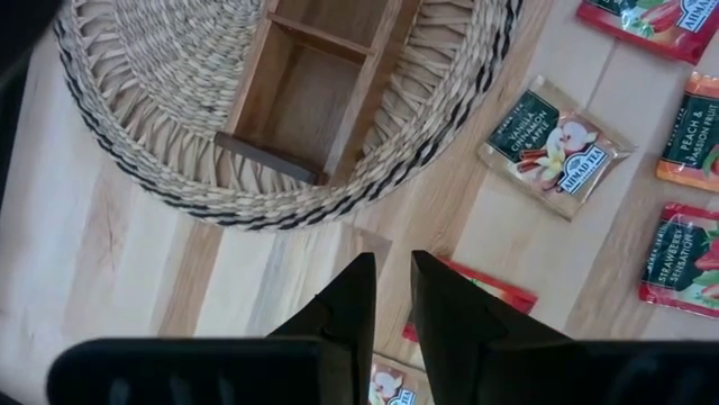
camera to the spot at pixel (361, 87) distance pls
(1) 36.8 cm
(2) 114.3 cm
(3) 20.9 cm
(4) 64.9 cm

3

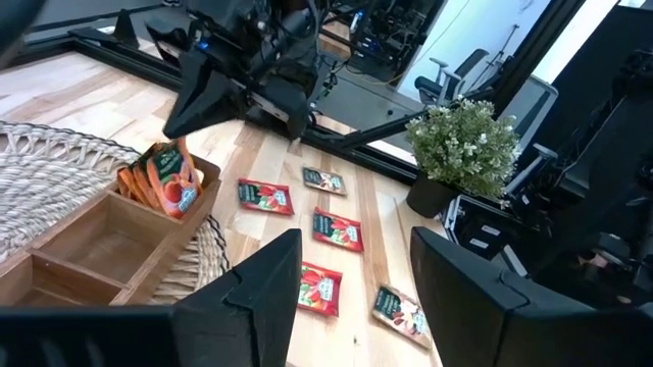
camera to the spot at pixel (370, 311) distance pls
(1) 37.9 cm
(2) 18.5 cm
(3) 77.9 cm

1

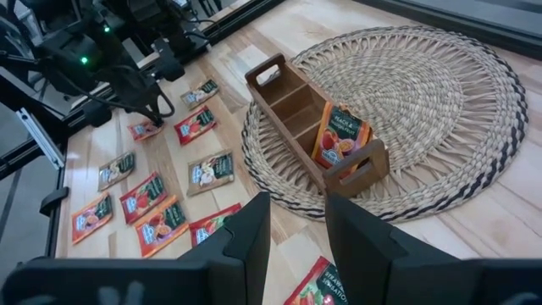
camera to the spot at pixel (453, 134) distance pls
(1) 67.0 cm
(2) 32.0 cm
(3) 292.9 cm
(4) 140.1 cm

2

